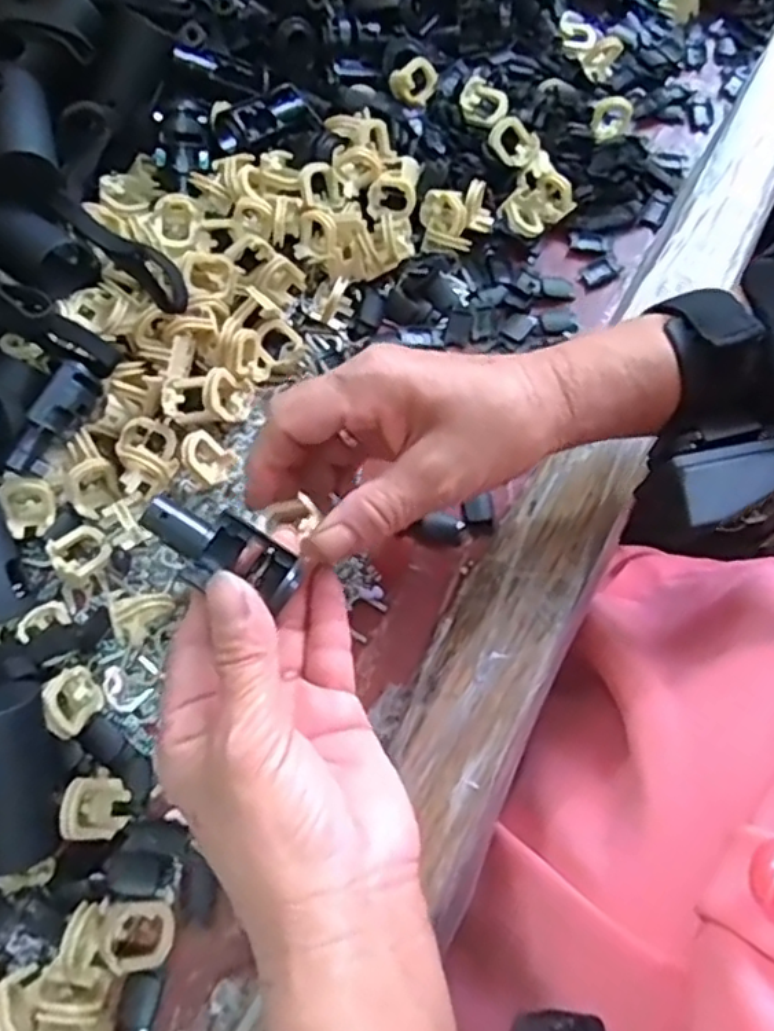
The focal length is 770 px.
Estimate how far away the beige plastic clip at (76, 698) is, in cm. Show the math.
Edge pixels: (47, 727), (100, 686)
Real span ~ 2.7 cm
Apparent span = sqrt((100 - 47)**2 + (727 - 686)**2) = 67 px
Distance = focal length * real span / apparent span = 770 * 2.7 / 67 = 31.0 cm
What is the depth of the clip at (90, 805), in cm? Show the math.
Edge pixels: (58, 817), (132, 817)
Real span ~ 2.9 cm
Apparent span = 132 - 58 = 74 px
Distance = focal length * real span / apparent span = 770 * 2.9 / 74 = 30.2 cm
